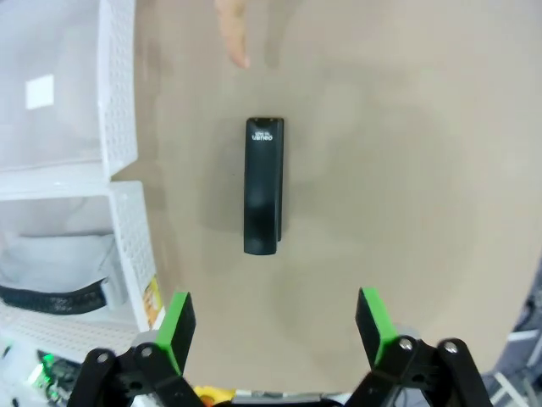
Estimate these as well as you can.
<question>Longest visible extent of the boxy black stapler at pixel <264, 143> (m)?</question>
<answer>0.111 m.</answer>
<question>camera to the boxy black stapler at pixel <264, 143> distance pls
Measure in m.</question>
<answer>0.240 m.</answer>
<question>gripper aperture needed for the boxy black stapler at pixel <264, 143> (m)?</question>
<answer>0.029 m.</answer>
